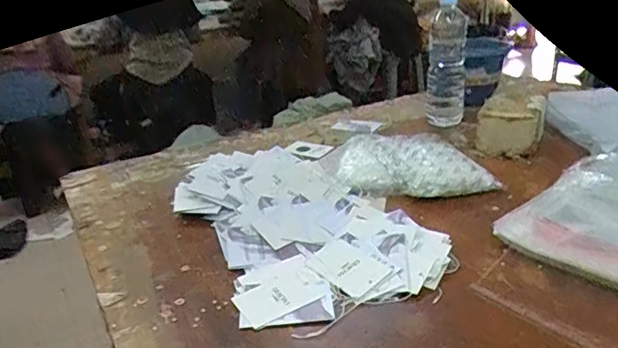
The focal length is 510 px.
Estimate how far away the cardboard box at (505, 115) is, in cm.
96.3
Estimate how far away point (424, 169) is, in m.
0.816
